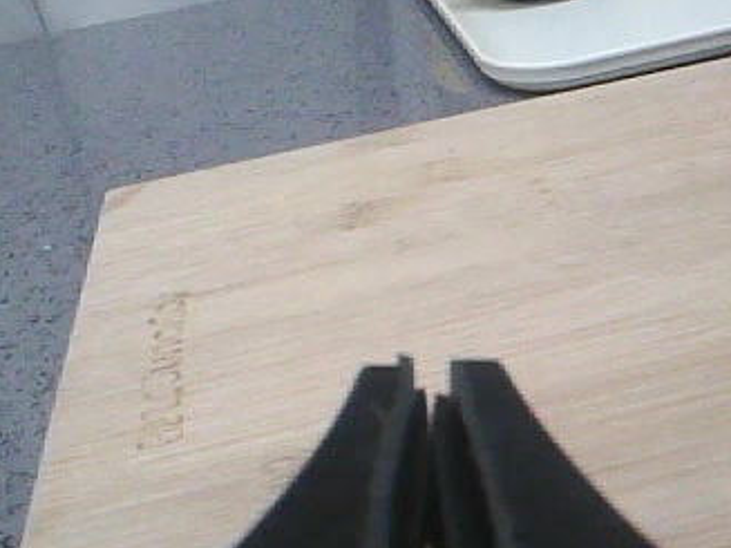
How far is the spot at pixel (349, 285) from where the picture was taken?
Its depth is about 28.5 centimetres.
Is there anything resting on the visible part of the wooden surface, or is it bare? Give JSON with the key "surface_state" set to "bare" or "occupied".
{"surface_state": "bare"}
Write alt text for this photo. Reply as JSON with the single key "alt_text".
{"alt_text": "View from a gripper with dark jaws over a light wooden board on a speckled grey countertop, with part of a white tray or dish at the top right."}
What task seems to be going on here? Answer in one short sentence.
The gripper is held over a wooden board on a countertop, but the exact task isn't clear.
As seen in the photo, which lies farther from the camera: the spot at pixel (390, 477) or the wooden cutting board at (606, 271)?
It would be the wooden cutting board at (606, 271).
